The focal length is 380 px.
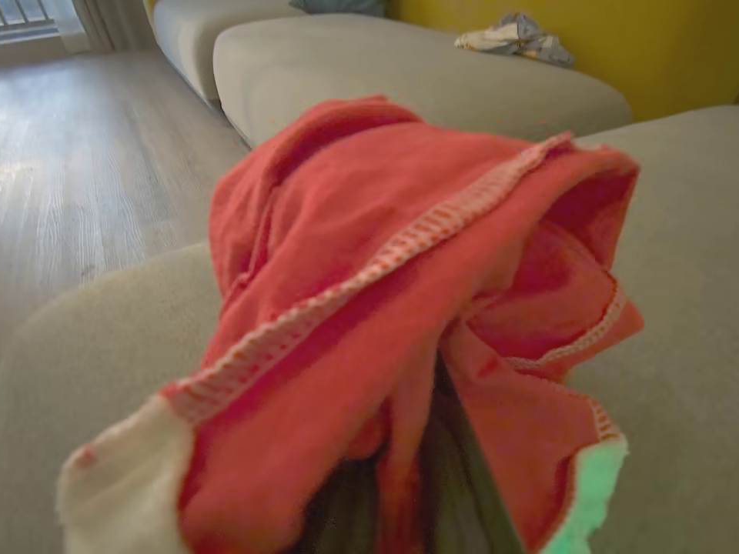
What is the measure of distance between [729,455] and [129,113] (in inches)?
80.15

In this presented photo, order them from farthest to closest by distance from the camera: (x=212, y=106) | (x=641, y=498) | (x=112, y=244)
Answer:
(x=212, y=106)
(x=112, y=244)
(x=641, y=498)

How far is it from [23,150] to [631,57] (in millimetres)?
1889

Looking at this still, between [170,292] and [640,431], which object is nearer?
[640,431]

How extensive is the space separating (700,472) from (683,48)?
0.812 metres

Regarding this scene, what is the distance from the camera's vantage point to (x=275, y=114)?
86.6 cm

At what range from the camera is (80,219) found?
1039 millimetres

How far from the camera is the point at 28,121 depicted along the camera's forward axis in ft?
5.390

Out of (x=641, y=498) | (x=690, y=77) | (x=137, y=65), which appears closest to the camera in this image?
(x=641, y=498)

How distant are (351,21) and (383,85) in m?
0.629

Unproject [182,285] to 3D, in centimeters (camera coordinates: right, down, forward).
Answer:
(-12.9, 0.6, 27.4)

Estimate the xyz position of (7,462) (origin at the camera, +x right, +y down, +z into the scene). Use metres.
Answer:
(-0.183, 0.094, 0.198)

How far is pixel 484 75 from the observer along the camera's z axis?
647 millimetres

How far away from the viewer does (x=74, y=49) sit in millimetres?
2597

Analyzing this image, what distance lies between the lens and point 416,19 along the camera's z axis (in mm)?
1177

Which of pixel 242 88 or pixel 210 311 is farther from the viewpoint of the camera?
pixel 242 88

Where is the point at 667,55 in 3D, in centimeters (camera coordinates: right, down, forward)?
(54.5, -40.8, 64.4)

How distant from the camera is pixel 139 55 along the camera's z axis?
2.482 m

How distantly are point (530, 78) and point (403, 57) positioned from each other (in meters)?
0.254

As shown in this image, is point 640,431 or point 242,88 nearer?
point 640,431

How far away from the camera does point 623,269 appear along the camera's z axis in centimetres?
25.1

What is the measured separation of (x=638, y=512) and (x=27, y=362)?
0.342 metres

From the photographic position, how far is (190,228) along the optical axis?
98.0cm
